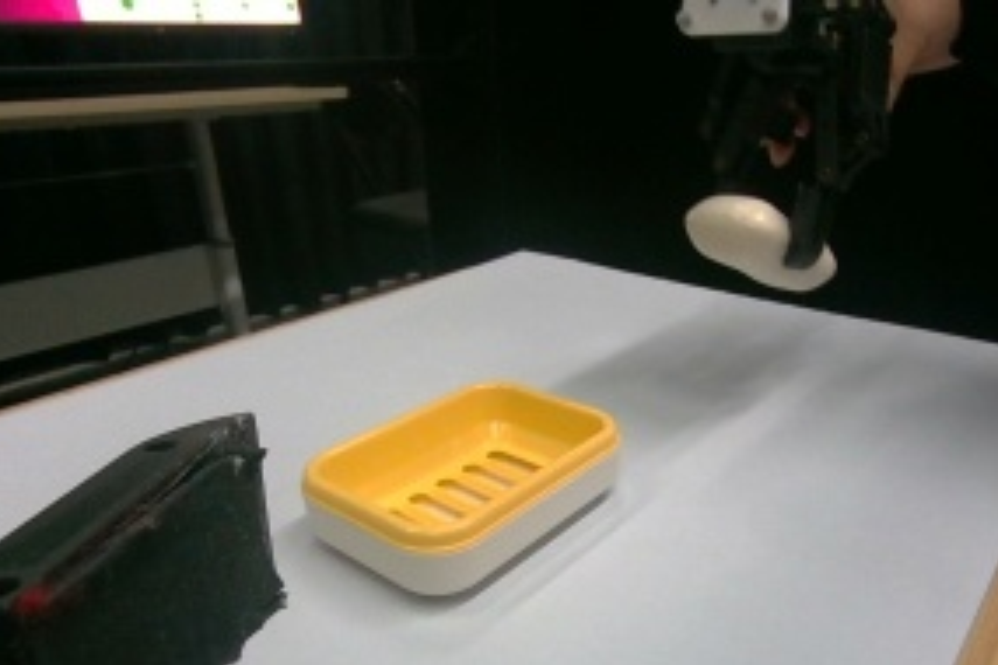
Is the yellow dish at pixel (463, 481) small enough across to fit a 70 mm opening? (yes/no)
No
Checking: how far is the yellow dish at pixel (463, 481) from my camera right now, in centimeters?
36.4 cm
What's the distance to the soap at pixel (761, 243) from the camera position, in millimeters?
372 mm
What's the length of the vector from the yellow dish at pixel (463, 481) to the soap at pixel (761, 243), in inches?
7.3 in
